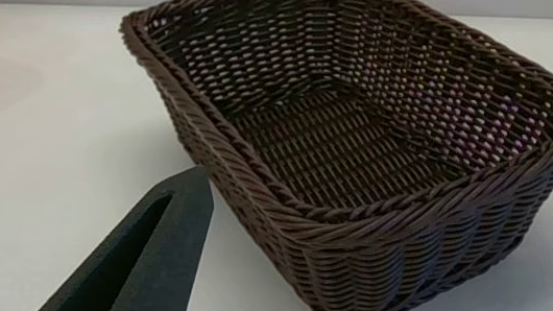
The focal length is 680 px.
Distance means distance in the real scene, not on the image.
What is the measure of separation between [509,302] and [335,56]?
0.900 ft

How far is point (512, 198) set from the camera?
32.3 cm

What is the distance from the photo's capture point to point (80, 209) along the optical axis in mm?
472

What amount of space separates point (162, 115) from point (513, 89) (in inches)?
11.18

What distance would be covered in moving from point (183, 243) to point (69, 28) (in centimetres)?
65.1

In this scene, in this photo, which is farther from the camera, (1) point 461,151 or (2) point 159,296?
(1) point 461,151

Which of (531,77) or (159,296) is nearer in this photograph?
(159,296)

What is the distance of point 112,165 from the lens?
51.0 centimetres

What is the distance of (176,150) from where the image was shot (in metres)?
0.518

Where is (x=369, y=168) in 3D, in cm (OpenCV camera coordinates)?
(6.5, 0.9, 46.3)

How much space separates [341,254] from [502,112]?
16.8 cm

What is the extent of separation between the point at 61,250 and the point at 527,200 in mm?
282

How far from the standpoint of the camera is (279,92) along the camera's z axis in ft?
1.808

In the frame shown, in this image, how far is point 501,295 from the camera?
0.354 metres

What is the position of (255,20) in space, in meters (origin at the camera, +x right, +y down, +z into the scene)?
(-0.013, -0.101, 0.527)

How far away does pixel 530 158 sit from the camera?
315 millimetres

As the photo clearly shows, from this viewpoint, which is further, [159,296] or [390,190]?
[390,190]

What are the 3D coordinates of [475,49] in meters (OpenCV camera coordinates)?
(0.127, -0.068, 0.421)

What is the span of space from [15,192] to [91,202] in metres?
0.058

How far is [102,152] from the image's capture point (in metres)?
0.527

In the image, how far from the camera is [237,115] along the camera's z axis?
53.5cm
